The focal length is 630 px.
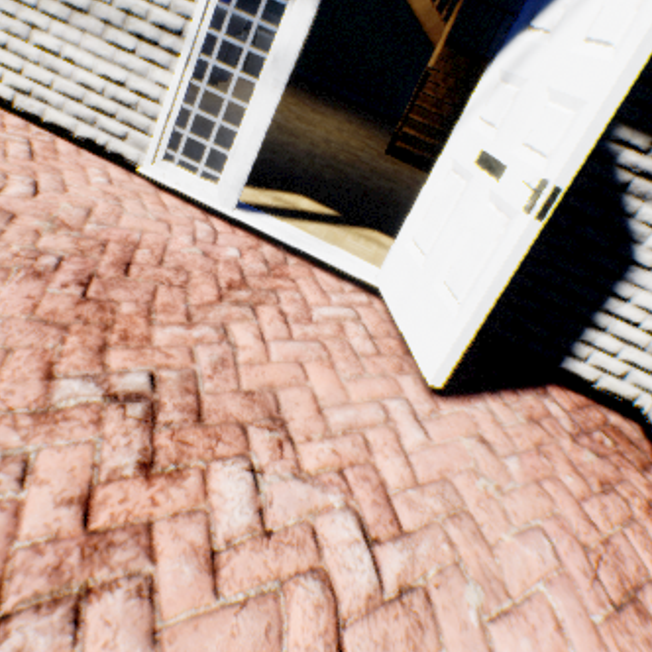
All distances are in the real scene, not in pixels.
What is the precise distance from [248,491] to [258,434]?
0.32 meters

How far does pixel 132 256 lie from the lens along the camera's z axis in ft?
10.7

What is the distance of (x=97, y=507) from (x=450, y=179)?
107 inches

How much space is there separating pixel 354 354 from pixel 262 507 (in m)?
1.44

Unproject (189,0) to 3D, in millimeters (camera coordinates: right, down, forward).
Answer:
(-877, -2083, 3732)

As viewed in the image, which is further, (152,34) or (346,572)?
(152,34)

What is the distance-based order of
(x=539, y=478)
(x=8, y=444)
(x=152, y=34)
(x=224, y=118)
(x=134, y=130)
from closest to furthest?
(x=8, y=444), (x=539, y=478), (x=152, y=34), (x=134, y=130), (x=224, y=118)

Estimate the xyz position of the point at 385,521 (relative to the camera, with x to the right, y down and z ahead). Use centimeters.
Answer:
(20, 70, 244)

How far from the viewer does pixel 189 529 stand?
1.95 meters

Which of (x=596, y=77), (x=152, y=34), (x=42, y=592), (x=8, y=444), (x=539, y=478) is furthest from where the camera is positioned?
(x=152, y=34)

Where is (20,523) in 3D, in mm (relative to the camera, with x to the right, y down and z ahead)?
(-831, 528, 1673)

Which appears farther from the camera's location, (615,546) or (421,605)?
(615,546)

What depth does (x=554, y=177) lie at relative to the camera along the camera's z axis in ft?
9.39

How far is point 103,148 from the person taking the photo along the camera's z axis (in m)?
4.20

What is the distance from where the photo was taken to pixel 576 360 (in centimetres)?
435

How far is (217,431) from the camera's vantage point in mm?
2397

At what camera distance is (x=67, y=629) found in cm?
152

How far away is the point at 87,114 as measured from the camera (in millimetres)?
4122

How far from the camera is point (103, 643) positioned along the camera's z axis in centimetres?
154

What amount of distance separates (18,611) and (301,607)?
79 centimetres

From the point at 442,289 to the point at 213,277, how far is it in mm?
1258

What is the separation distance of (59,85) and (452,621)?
12.9ft

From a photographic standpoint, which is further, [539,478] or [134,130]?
[134,130]
